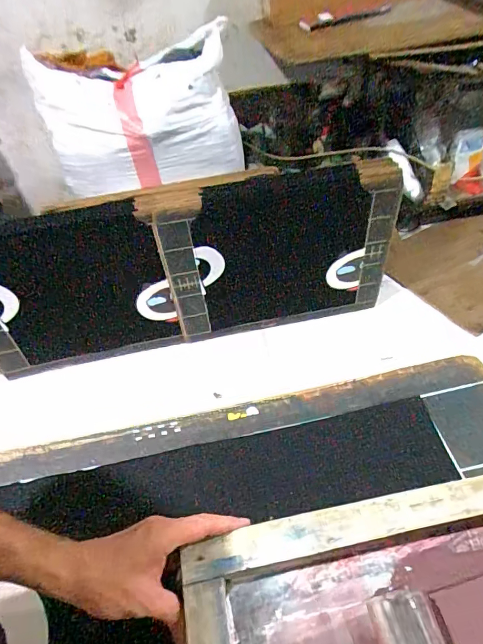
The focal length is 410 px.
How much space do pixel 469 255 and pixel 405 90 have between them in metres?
0.80

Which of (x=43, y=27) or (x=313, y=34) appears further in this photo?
(x=43, y=27)

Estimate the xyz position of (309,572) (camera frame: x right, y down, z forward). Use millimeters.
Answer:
(67, 245, 398)

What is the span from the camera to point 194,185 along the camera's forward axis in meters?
1.33

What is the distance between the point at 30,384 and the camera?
165.6 cm

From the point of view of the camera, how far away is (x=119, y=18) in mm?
1531

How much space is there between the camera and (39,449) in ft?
1.76

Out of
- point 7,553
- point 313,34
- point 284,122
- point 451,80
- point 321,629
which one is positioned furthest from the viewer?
point 284,122

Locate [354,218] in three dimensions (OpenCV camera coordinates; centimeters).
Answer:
(39.4, -36.1, 141.7)

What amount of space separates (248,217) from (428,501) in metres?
1.11

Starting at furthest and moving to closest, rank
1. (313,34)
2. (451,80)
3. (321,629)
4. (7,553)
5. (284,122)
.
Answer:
(284,122)
(451,80)
(313,34)
(321,629)
(7,553)

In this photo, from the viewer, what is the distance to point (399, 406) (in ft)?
1.75

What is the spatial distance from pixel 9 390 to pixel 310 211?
1.37 m

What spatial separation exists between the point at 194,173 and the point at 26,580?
1.27 meters

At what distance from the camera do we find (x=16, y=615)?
41.5 centimetres

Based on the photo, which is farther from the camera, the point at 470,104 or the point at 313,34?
the point at 470,104

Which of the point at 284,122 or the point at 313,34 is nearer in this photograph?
the point at 313,34

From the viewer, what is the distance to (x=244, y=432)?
534 mm

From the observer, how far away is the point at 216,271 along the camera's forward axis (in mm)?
1441

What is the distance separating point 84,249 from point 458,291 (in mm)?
1511

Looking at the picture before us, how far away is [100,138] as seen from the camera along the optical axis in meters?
1.25

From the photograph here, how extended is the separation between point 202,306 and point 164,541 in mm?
1239

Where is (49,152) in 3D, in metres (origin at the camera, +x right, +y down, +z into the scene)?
(-0.838, -0.737, 1.771)
